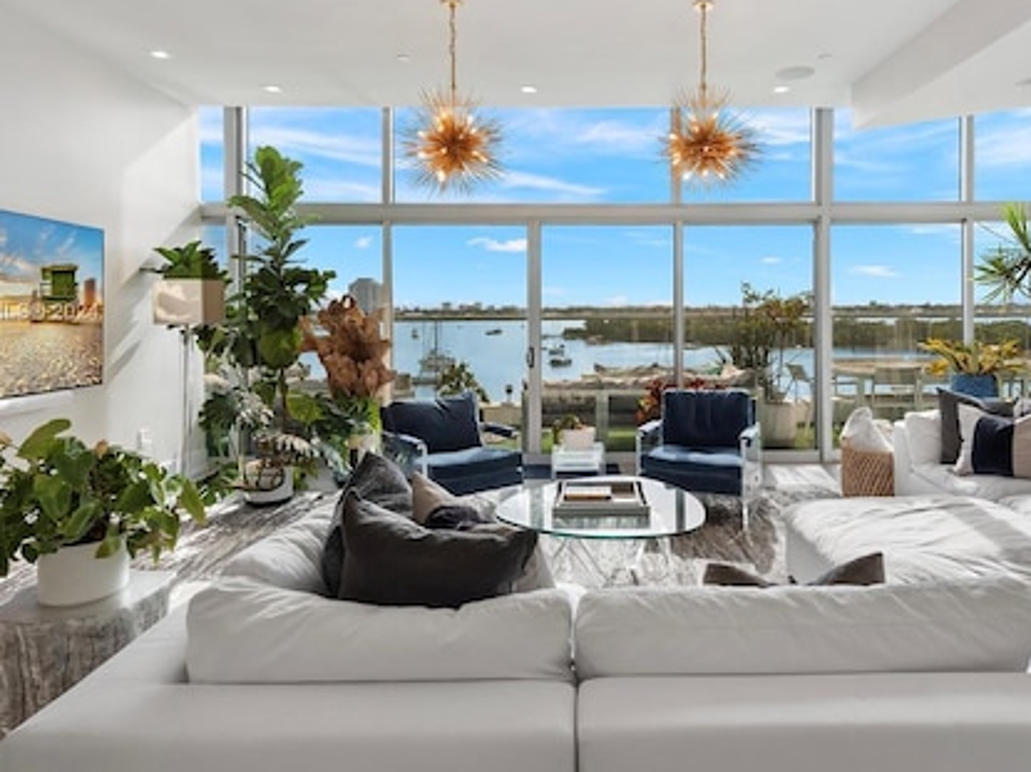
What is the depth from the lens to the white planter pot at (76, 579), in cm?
185.4
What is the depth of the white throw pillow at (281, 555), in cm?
197.0
